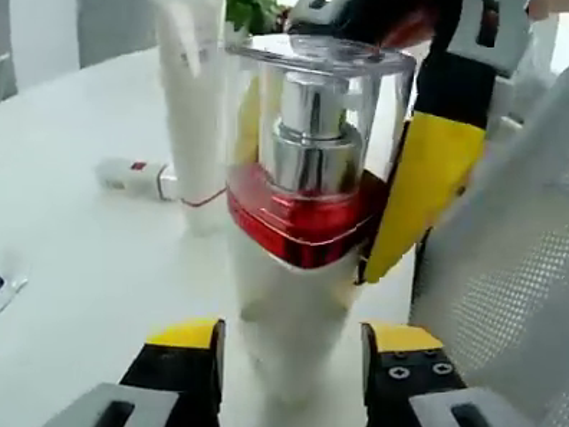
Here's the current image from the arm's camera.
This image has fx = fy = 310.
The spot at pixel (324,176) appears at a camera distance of 7.2 cm.
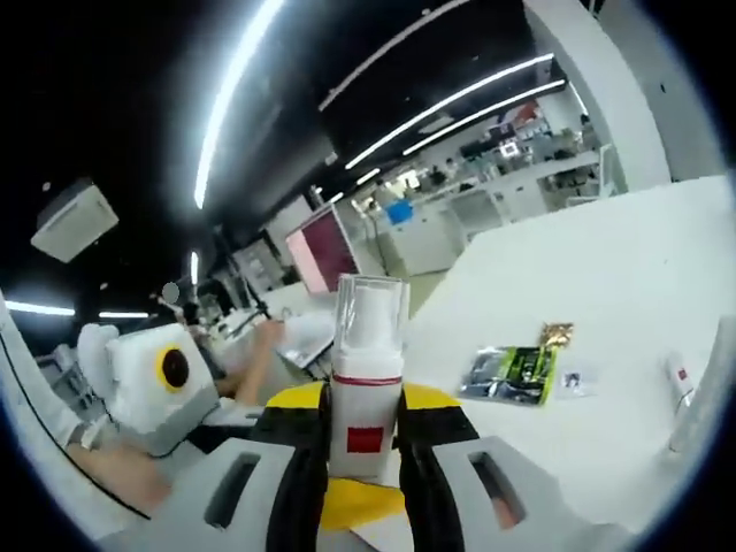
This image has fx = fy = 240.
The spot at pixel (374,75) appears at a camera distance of 256.9 cm.
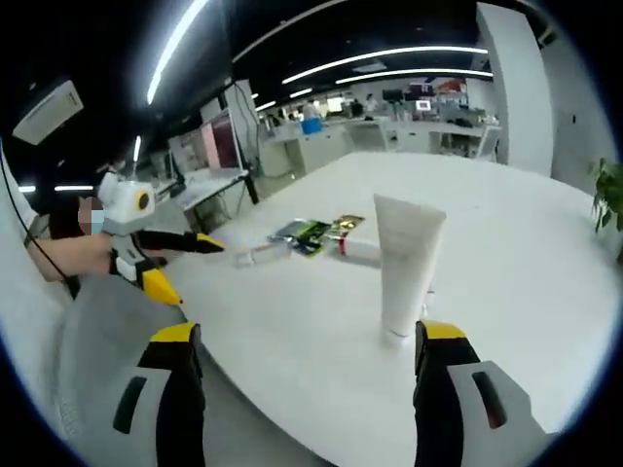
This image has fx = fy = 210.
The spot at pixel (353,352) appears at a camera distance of 22.7 cm.
